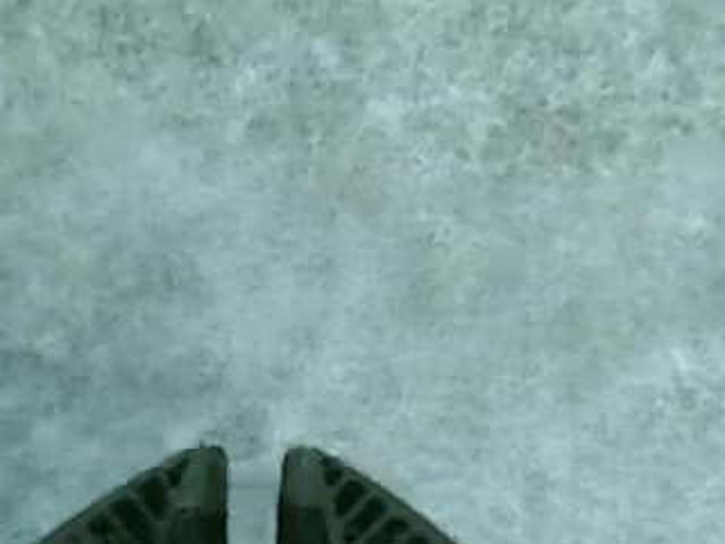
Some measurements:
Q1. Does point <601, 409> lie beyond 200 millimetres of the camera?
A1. No.

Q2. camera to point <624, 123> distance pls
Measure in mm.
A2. 145 millimetres.

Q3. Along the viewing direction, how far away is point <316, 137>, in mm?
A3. 140 millimetres.

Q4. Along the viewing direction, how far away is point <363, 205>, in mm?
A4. 140 millimetres.

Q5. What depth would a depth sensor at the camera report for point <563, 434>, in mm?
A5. 139 millimetres.

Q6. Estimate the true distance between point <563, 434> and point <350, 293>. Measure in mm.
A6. 34 millimetres.

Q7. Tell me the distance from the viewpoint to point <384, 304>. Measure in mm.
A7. 138 millimetres.

